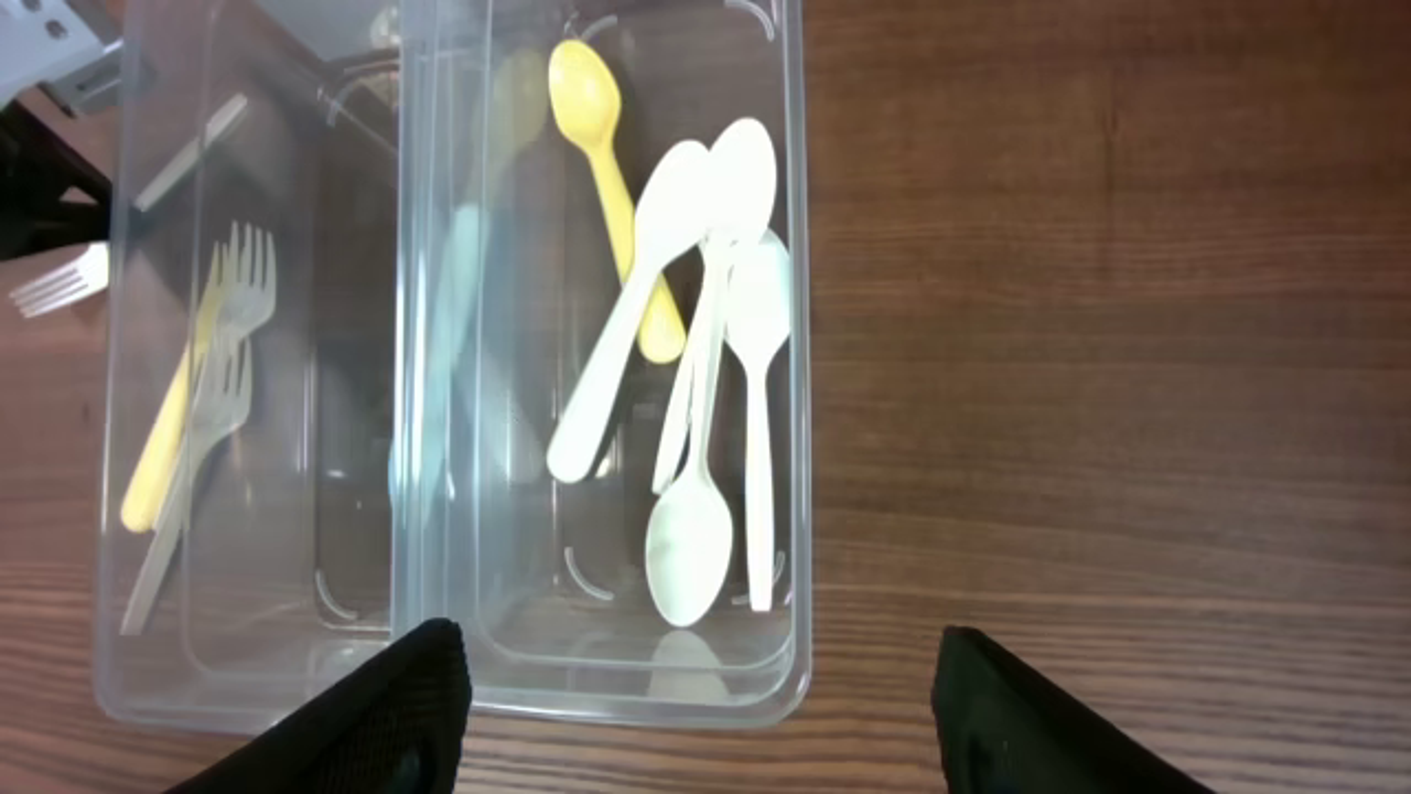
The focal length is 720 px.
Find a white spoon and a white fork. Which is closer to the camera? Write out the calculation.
White spoon: at (673, 208), depth ≈ 31.0 cm
White fork: at (71, 283), depth ≈ 40.7 cm
Compare the depths: 31.0 < 40.7
Closer: white spoon
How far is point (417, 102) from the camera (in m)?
0.260
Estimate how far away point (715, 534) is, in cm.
29.8
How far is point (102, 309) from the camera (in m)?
0.401
